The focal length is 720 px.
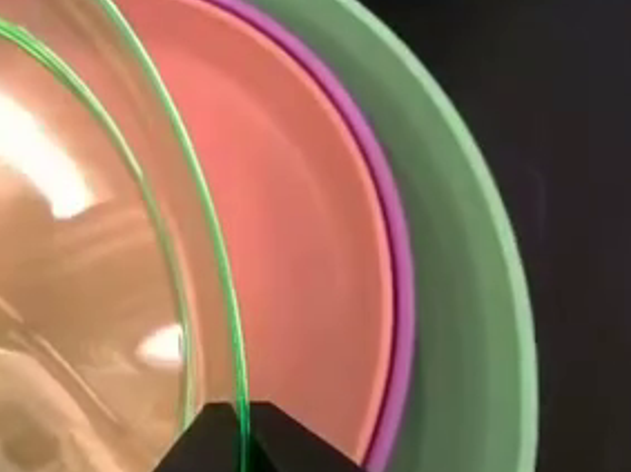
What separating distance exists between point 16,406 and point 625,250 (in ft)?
0.494

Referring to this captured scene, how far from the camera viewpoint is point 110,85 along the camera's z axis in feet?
0.560

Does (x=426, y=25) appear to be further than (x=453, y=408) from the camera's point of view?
Yes

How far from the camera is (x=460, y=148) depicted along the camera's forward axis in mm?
164

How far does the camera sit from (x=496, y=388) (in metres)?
0.148

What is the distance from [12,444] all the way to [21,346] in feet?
0.070

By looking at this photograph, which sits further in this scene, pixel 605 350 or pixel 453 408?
pixel 605 350

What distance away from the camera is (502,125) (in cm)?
21.0

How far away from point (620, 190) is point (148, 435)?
0.441 feet

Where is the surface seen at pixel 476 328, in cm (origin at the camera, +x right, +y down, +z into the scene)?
(3.1, 1.9, 15.5)

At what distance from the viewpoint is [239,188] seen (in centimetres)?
17.4

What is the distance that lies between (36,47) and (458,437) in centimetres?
13.0

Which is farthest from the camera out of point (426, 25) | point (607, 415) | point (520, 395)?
point (426, 25)

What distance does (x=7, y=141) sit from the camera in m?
0.164

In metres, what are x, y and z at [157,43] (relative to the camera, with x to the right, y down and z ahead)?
(-0.041, -0.049, 0.185)

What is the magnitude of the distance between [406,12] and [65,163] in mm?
114

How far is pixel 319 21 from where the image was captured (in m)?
0.179

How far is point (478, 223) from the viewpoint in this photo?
16.0 cm

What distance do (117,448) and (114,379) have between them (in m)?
0.015

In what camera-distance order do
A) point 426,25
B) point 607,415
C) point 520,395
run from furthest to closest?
point 426,25, point 607,415, point 520,395

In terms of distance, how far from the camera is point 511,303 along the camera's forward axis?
153mm

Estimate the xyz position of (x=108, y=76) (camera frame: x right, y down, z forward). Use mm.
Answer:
(-50, -38, 171)

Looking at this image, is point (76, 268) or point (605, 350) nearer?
point (76, 268)
